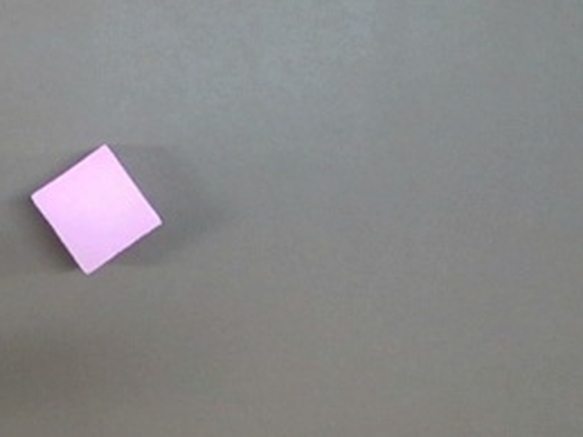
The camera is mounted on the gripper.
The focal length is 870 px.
Input: Tell me if the surface at (372, 255) is nearer to the camera than 1m.
Output: yes
Input: Tell me if the surface at (136, 39) is nearer to the camera than 0.32m.
Output: no
Input: Tell me if the surface at (39, 224) is nearer to the camera than 0.81m.
Output: yes
